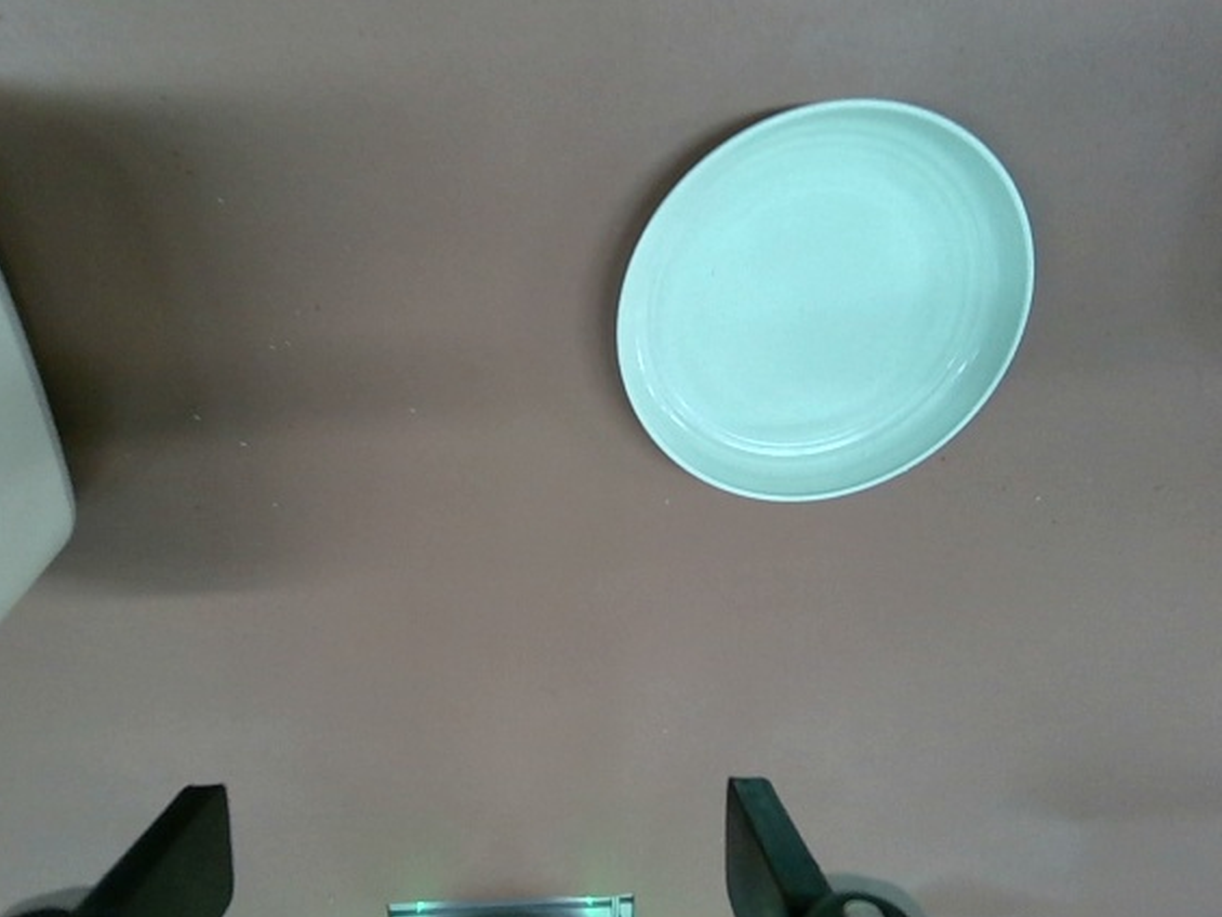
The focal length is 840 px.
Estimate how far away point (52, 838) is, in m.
0.61
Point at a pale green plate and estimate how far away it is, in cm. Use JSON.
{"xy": [825, 295], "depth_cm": 41.2}
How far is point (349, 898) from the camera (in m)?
0.66
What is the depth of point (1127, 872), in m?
0.66
